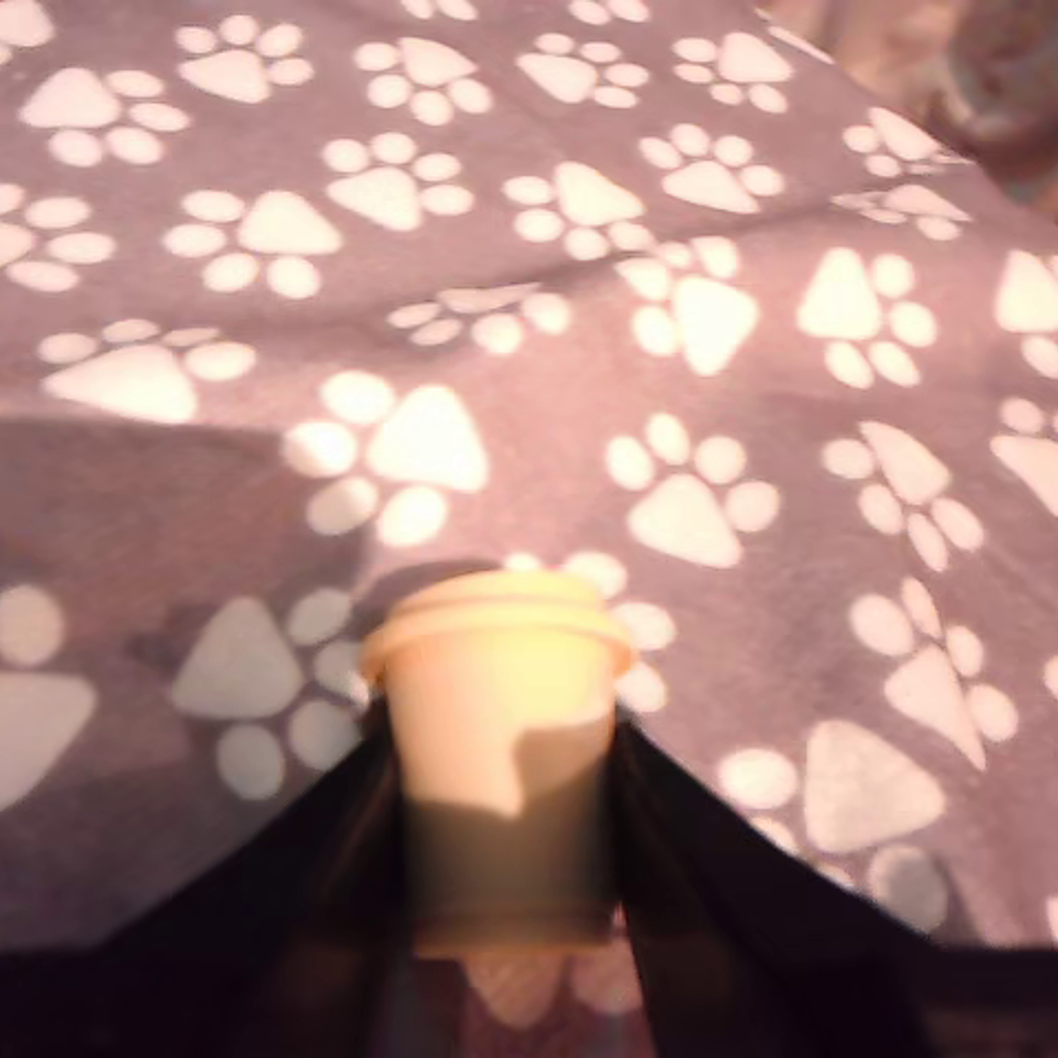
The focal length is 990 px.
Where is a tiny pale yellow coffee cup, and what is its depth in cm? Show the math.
Position in the image: (501, 730)
Edges: (483, 574), (552, 947)
Size in the image = sqrt((552 - 483)^2 + (947 - 574)^2) = 379 px
Physical size: about 4.3 cm
Distance from the camera = focal length * physical size / size in the image = 990 * 4.3 / 379 = 11.2 cm
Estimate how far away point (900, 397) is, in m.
0.204
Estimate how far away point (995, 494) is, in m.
0.193
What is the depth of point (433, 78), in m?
0.240
